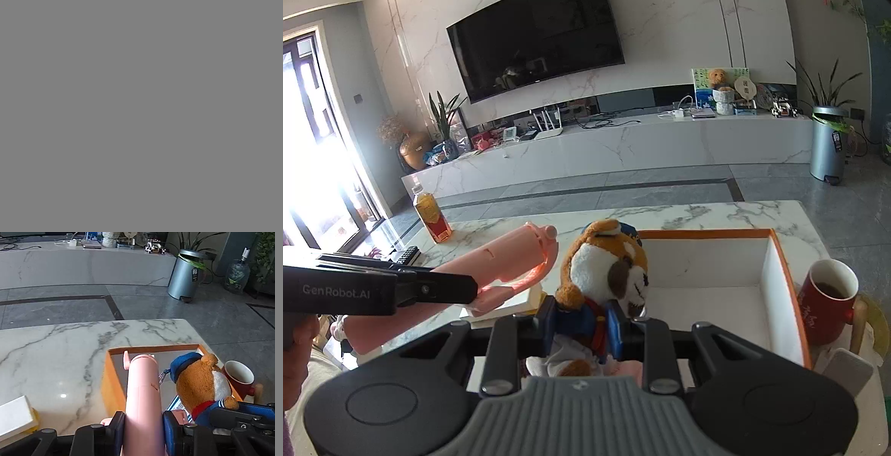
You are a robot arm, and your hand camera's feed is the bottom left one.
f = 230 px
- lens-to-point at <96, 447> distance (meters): 0.1
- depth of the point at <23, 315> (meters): 1.3
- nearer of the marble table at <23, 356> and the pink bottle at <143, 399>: pink bottle
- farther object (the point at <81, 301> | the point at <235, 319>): point at <235, 319>
